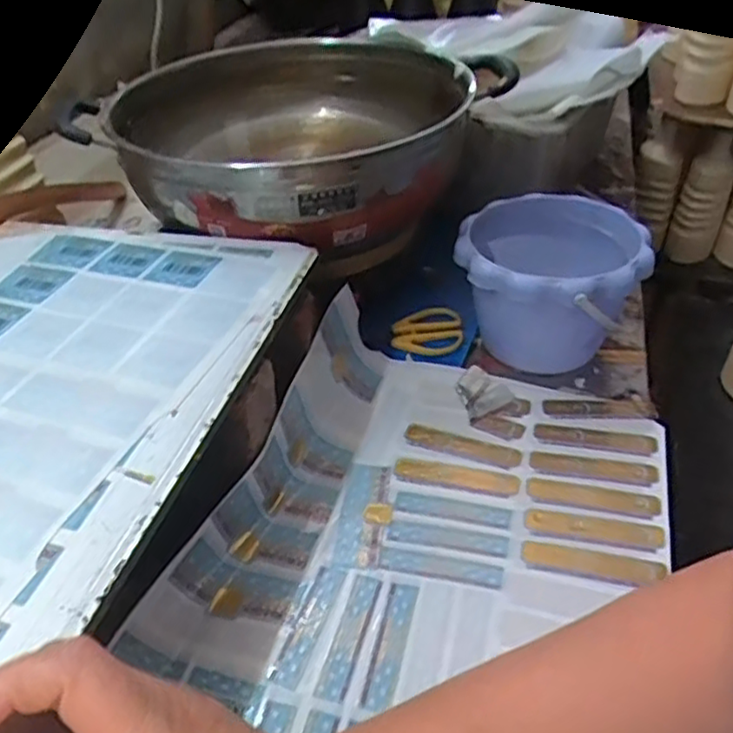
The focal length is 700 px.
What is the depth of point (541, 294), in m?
0.549
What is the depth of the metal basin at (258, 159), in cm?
63.0
